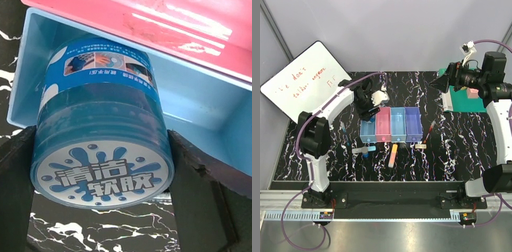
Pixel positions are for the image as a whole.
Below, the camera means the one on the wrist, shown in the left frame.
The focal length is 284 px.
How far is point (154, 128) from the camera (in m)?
0.12
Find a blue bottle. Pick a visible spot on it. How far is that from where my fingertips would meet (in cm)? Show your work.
Where the fingertips would meet: at (104, 133), depth ≈ 14.9 cm
Blue bottle: at (100, 138), depth ≈ 10.4 cm
Ahead = object depth - fingertip depth = 10.4 - 14.9 = -4.5 cm
Right of the fingertips ≈ -0.1 cm
Down from the fingertips ≈ -0.4 cm
Distance = sqrt(ahead^2 + right^2 + down^2) = sqrt((-4.5)^2 + (-0.1)^2 + (-0.4)^2) = 4.5 cm
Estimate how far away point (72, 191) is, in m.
0.13
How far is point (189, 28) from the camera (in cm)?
20.5
